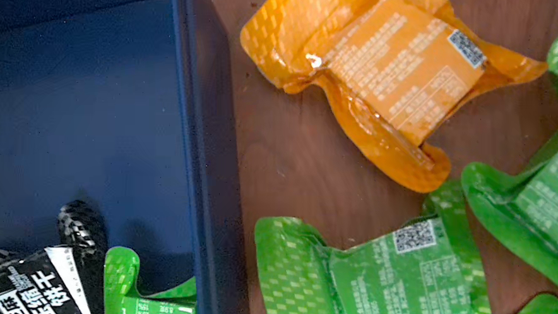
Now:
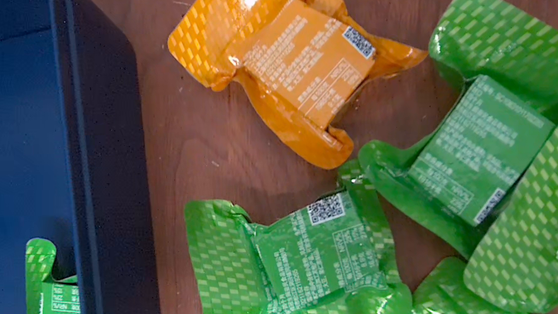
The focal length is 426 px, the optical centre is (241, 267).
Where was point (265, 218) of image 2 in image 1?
[337, 240]
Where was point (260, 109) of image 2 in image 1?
[341, 117]
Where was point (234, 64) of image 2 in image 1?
[314, 64]
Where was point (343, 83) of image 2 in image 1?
[445, 95]
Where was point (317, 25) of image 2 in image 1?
[418, 26]
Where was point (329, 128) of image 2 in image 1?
[423, 145]
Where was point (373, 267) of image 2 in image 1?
[464, 304]
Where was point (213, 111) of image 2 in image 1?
[282, 115]
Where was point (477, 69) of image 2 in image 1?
out of view
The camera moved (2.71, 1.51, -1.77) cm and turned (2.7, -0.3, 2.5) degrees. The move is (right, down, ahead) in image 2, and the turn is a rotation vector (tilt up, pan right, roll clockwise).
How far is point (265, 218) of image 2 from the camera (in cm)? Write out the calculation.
Match in image 1: (337, 240)
Lens distortion: small
Without the rotation = (337, 240) rotated by (-2.7, 0.3, -2.5) degrees = (338, 256)
Shift in x = 338 − 265 = 73 px
Pixels from centre = 338 − 241 = 97 px
Depth = (focal length × move right − pixels from centre × move ahead) ÷ shift = (426 × 2.71 − 97 × (-1.77)) ÷ 73 = (1154.46 − (-171.69)) ÷ 73 = 1326.15 ÷ 73 = 18.2 cm
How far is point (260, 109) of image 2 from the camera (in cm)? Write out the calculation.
Match in image 1: (341, 117)
Lens distortion: small, but non-square pixels can throw off triangulation
Depth ≈ 17.2 cm
